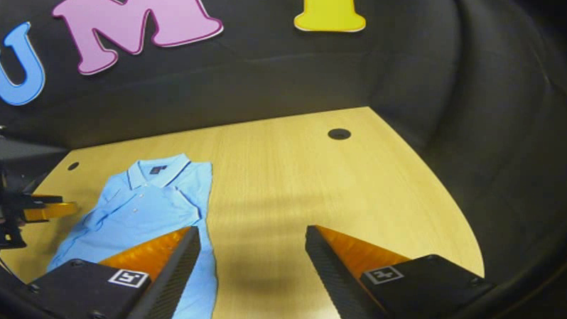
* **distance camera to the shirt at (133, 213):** 34 cm
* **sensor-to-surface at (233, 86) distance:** 48 cm
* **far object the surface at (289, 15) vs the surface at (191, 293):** the surface at (289, 15)
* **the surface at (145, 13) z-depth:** 25 cm
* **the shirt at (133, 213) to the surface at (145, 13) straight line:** 47 cm
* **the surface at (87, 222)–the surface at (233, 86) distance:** 51 cm
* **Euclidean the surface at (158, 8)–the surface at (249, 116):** 41 cm
